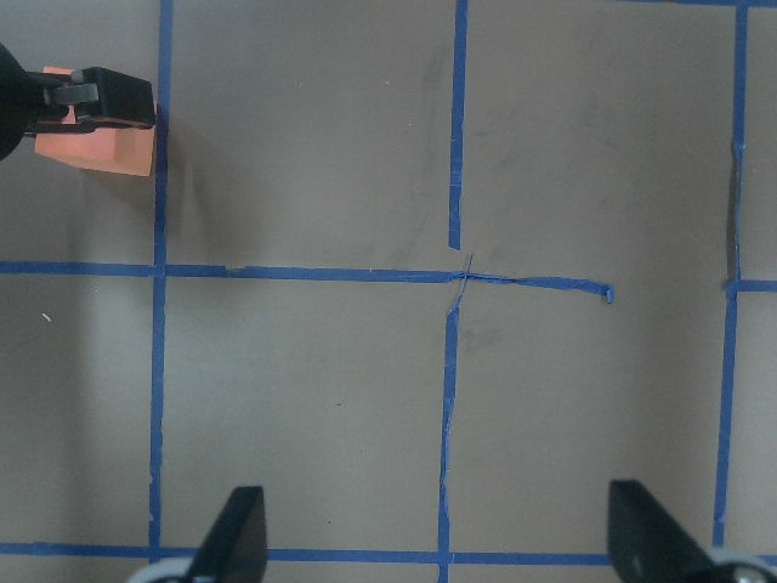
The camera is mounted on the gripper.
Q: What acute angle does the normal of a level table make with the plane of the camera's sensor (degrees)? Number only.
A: 87
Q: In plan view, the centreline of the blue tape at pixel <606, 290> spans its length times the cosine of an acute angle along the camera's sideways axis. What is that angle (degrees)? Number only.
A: 9
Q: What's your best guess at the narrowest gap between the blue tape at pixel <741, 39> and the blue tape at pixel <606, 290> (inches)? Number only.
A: 4.0
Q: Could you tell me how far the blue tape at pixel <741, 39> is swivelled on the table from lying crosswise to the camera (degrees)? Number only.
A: 89
